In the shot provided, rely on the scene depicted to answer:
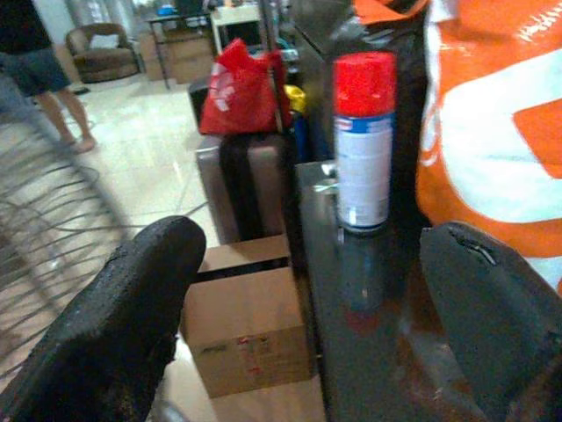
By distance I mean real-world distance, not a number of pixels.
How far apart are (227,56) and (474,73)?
2.642 ft

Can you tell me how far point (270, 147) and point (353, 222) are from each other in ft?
2.109

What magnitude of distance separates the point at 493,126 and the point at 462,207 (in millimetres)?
86

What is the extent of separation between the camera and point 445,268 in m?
0.087

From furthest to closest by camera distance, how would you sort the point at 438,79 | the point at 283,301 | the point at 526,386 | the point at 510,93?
the point at 283,301 > the point at 438,79 > the point at 510,93 > the point at 526,386

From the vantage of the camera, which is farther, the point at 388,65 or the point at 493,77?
the point at 388,65

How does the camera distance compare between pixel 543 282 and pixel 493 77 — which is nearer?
pixel 543 282

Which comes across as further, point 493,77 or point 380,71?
point 380,71

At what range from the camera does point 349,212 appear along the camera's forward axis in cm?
46.4

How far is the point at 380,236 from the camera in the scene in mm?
443

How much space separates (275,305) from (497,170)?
61.0 cm

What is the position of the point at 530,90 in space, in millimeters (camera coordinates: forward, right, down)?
(252, 175, -86)

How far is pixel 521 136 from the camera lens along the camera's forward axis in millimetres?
267

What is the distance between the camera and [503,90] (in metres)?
0.264

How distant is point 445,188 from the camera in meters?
0.354

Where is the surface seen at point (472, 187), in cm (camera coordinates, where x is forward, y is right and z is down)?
(31.4, 16.6, -2.1)

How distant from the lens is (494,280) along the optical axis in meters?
0.070

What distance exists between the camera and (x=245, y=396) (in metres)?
0.858

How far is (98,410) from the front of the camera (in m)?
0.059

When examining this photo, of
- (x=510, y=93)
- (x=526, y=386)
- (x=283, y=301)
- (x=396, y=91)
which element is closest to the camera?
(x=526, y=386)

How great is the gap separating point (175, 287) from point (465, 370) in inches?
2.66

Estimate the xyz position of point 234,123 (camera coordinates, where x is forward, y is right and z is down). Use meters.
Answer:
(1.054, -0.146, -0.259)
